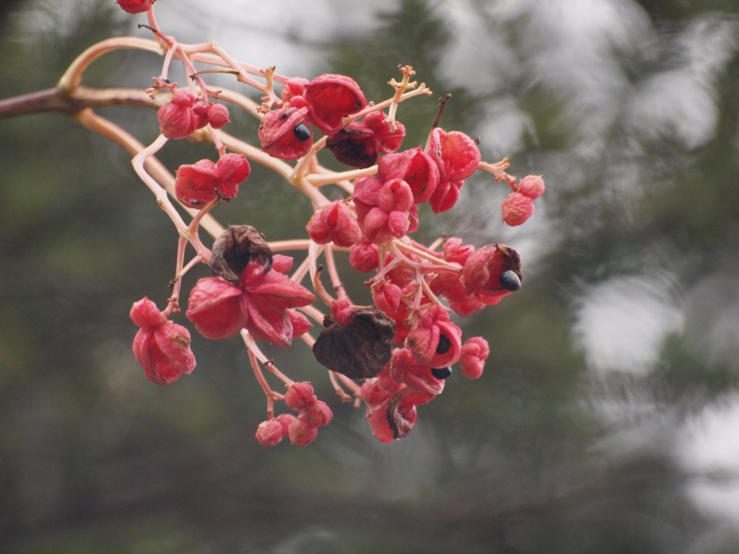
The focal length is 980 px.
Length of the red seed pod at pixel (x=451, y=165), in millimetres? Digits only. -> 15
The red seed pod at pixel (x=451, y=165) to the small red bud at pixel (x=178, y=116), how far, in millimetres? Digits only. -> 50
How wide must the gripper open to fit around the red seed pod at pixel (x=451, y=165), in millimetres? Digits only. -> 10
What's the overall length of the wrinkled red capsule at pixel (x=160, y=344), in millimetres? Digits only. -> 15
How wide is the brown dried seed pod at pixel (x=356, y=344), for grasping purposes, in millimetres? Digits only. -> 14
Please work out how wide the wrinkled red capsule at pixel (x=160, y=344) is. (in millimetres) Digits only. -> 10
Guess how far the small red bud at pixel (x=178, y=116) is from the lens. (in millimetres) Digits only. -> 167
